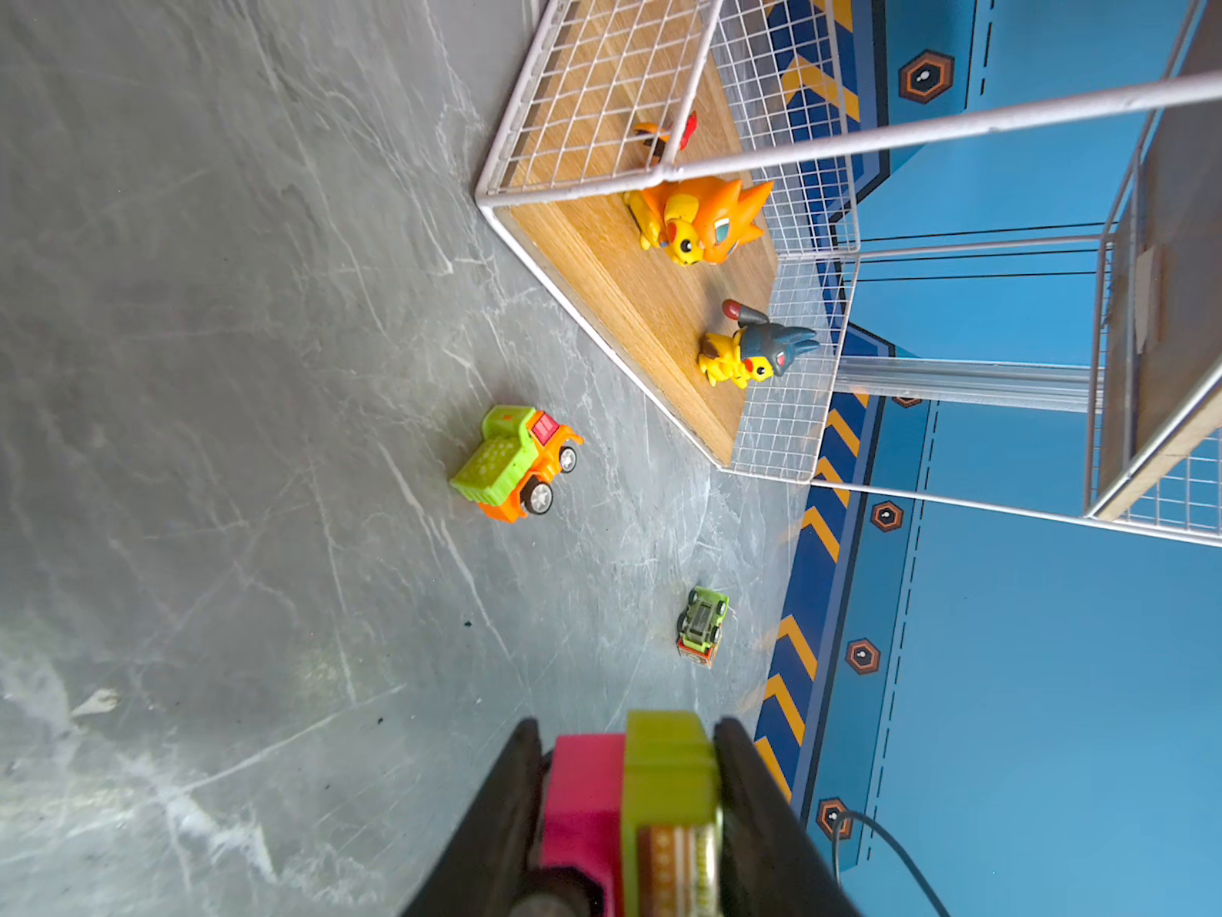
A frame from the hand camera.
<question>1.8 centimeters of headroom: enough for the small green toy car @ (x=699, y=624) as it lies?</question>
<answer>No</answer>
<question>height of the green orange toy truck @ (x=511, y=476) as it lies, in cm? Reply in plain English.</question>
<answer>The green orange toy truck @ (x=511, y=476) stands 3.0 centimeters high.</answer>
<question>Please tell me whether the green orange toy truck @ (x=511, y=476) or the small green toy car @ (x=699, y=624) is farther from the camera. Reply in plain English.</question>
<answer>Between the green orange toy truck @ (x=511, y=476) and the small green toy car @ (x=699, y=624), the one lying at greater depth is the small green toy car.</answer>
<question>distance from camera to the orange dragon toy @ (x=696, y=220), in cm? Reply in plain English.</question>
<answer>The distance between the lens and the orange dragon toy @ (x=696, y=220) is 23.2 centimeters.</answer>
